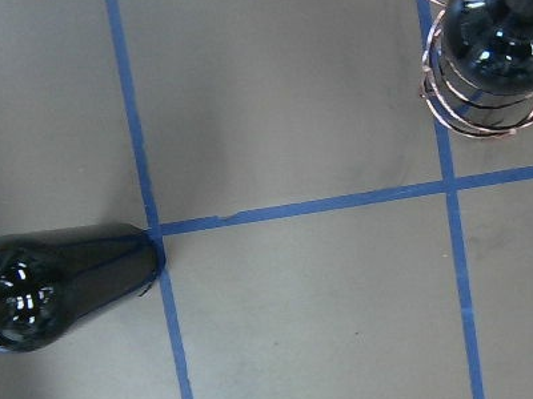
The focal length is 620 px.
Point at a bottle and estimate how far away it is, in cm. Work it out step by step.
Pixel: (17, 291)
Edge pixels: (37, 233), (50, 342)
Size in the image = √((50 - 37)² + (342 - 233)²) = 110 px
Physical size ≈ 6.6 cm
Distance from the camera = focal length × physical size / size in the image = 620 × 6.6 / 110 = 37.2 cm
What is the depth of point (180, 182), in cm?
50.9
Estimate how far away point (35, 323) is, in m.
0.354
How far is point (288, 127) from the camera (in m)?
0.497
